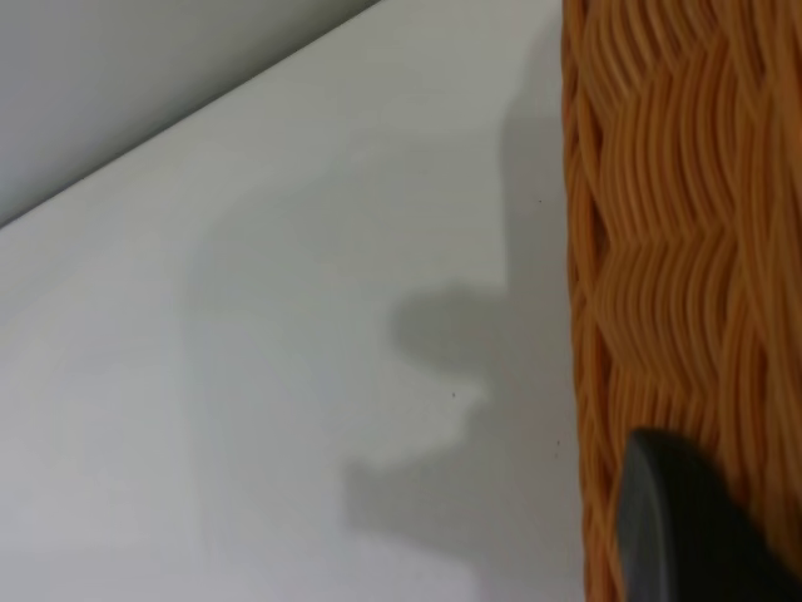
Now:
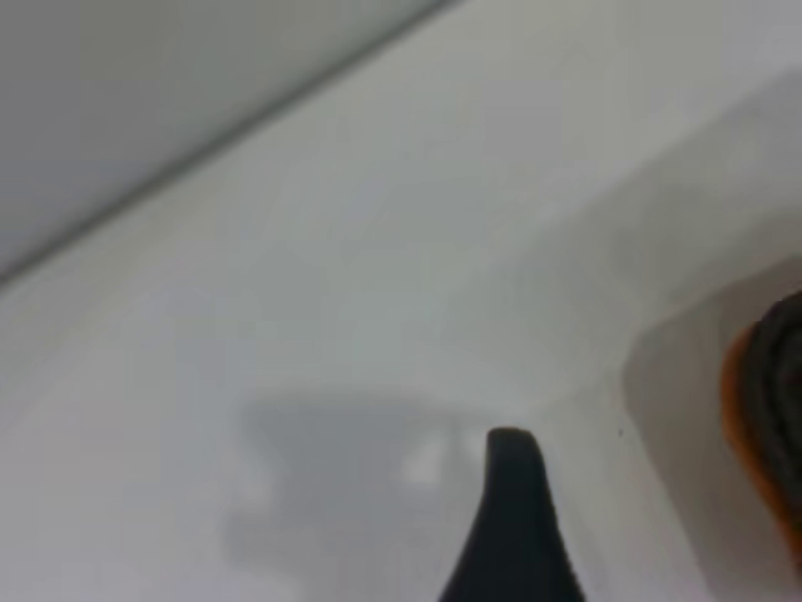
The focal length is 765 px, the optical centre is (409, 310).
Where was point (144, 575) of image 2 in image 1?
out of view
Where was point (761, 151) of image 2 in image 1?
out of view
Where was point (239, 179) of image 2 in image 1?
[210, 145]
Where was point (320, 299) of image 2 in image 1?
[301, 320]
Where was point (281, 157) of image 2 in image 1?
[267, 116]
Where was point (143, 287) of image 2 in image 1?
[77, 286]
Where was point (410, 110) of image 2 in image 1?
[453, 54]
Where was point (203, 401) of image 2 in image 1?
[137, 447]
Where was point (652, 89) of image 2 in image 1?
out of view
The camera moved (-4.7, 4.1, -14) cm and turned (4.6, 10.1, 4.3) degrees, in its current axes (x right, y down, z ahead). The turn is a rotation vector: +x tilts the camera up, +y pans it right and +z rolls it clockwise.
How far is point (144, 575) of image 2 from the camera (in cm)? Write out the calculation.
In image 1: out of view, so can't triangulate
Depth by eye ~ 41.7 cm
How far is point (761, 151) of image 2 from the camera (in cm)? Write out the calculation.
In image 1: out of view, so can't triangulate
Depth by eye ~ 46.9 cm
